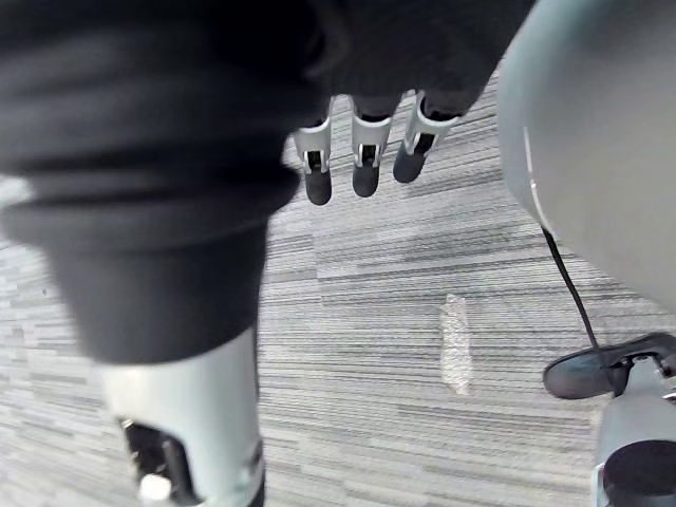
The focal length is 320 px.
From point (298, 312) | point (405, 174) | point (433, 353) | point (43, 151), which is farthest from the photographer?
point (298, 312)

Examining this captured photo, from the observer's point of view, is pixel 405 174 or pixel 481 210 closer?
pixel 405 174

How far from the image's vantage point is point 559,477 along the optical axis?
1.671 ft

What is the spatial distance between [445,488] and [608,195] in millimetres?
646

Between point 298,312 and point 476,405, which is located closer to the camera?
point 476,405

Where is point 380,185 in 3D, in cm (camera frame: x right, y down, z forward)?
(9.5, -14.6, 58.3)

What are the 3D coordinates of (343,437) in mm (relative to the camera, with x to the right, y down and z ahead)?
(32, 368, 681)

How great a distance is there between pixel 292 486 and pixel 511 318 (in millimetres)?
630

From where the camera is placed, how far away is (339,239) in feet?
2.077

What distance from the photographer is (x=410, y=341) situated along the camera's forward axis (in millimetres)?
593

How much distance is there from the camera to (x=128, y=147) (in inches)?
1.68

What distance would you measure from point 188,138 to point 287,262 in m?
0.655

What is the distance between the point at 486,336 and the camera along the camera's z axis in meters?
0.535

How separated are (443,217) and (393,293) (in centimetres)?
16.2

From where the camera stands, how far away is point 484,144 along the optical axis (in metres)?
0.502

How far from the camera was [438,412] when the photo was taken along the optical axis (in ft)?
1.920

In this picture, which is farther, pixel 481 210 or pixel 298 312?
pixel 298 312

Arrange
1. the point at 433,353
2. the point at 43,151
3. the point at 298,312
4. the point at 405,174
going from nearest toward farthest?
the point at 43,151 < the point at 405,174 < the point at 433,353 < the point at 298,312

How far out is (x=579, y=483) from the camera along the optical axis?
49.6cm

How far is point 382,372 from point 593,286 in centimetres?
36.9

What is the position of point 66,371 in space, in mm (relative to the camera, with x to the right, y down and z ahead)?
(-1011, 410, 1225)

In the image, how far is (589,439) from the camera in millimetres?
484

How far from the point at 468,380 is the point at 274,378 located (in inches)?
16.67
